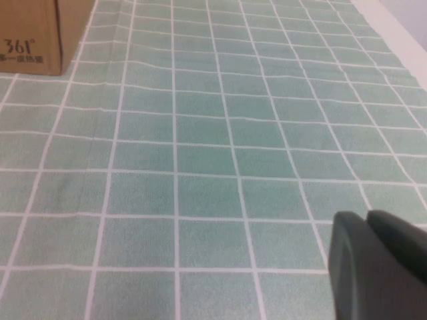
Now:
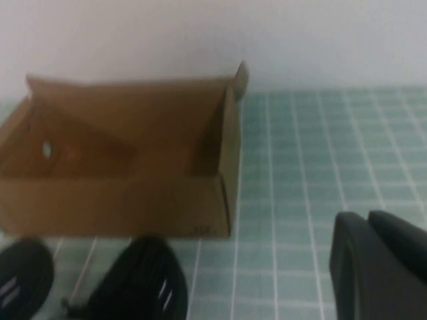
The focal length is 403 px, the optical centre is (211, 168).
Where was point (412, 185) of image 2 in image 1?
[292, 45]
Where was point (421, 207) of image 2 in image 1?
[301, 62]
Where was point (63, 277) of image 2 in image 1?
out of view
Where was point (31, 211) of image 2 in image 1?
out of view
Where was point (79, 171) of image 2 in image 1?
out of view
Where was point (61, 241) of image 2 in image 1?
out of view
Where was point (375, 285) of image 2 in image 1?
on the gripper
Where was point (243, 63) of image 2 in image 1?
out of view
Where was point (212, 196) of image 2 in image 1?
out of view
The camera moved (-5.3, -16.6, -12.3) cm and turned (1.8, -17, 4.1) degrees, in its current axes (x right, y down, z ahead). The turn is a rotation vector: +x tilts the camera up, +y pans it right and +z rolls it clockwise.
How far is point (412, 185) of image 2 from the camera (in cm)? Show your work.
Same point in image 1: (292, 45)
Lens distortion: small
With the camera's turn undone = (292, 45) rotated by (-1.8, 17, -4.1) degrees = (417, 36)
Parallax in y = 36 - 185 = -149 px
Pixels from centre = 36 - 168 = -132 px
Depth = (focal length * move down - pixels from centre * move ahead) / parallax = (403 * (-16.6) - (-132) * (-12.3)) / (-149) = (-6689.8 - 1623.6) / (-149) = -8313.4 / (-149) = 55.8 cm
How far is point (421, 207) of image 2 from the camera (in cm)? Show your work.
Same point in image 1: (301, 62)
Lens distortion: small
With the camera's turn undone = (301, 62) rotated by (-1.8, 17, -4.1) degrees = (429, 52)
Parallax in y = 52 - 207 = -155 px
Pixels from centre = 52 - 168 = -116 px
Depth = (focal length * move down - pixels from centre * move ahead) / parallax = (403 * (-16.6) - (-116) * (-12.3)) / (-155) = (-6689.8 - 1426.8) / (-155) = -8116.6 / (-155) = 52.4 cm
